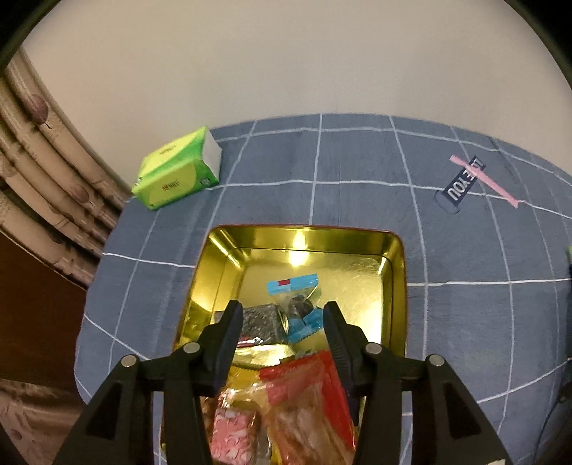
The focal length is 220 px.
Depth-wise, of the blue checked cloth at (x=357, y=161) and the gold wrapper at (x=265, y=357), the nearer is the gold wrapper.
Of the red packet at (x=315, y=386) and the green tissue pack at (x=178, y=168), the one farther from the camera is the green tissue pack.
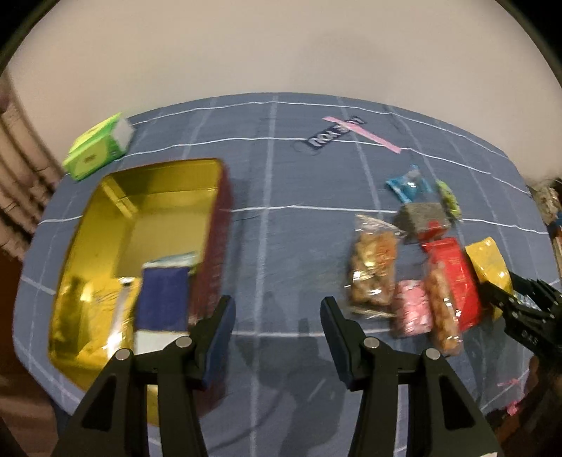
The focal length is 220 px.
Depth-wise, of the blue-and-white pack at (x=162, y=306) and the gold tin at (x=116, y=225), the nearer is the blue-and-white pack.
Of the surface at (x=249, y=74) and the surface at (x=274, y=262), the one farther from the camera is the surface at (x=249, y=74).
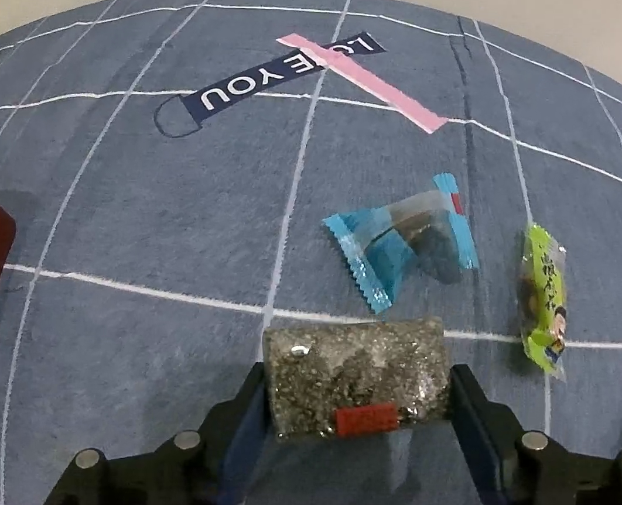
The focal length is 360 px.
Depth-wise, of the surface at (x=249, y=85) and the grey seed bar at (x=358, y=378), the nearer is the grey seed bar at (x=358, y=378).
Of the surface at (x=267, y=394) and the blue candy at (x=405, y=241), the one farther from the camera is the blue candy at (x=405, y=241).
